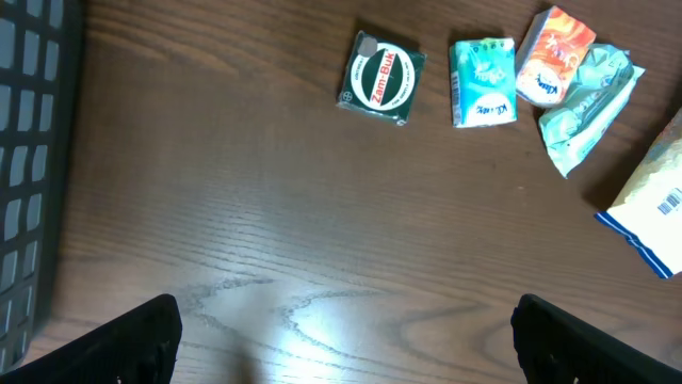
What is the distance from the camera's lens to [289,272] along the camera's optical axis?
33.3 cm

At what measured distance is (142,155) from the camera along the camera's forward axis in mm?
303

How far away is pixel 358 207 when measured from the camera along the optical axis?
0.33m

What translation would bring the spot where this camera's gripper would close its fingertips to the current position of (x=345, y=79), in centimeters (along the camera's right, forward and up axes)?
(0.3, 19.7, 12.9)

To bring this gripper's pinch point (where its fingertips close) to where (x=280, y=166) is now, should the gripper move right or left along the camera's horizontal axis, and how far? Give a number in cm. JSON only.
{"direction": "left", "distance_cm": 5.6}

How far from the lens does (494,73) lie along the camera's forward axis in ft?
0.98

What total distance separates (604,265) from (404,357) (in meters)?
0.24

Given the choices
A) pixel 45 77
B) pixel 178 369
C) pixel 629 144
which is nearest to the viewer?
pixel 45 77

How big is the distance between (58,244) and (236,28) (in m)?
0.25

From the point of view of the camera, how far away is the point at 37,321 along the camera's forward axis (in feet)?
0.98

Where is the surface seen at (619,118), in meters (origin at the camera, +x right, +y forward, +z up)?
(0.285, 0.353, 0.076)

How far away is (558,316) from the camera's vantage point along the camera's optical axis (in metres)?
0.08

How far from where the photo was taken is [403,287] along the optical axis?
349 millimetres

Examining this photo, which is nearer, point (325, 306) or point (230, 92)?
point (230, 92)

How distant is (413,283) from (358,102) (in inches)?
7.33

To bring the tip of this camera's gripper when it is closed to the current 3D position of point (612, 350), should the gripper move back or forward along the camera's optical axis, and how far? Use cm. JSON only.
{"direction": "back", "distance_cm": 3.1}

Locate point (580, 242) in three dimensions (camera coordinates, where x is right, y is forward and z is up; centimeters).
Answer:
(25.4, 36.7, -5.3)

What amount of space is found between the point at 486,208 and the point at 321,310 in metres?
0.20

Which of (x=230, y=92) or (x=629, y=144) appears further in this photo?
(x=629, y=144)

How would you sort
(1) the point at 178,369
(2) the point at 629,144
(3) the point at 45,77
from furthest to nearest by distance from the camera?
(2) the point at 629,144 → (1) the point at 178,369 → (3) the point at 45,77

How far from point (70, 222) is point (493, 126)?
0.40m

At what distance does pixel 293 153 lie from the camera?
0.32 metres

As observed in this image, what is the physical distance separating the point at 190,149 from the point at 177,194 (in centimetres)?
4.2

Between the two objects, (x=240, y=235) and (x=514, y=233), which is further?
(x=514, y=233)

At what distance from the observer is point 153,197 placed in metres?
0.31

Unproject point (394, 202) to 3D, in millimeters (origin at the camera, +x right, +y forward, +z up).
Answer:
(50, 336, -9)

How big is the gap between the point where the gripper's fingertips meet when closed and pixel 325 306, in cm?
26.0
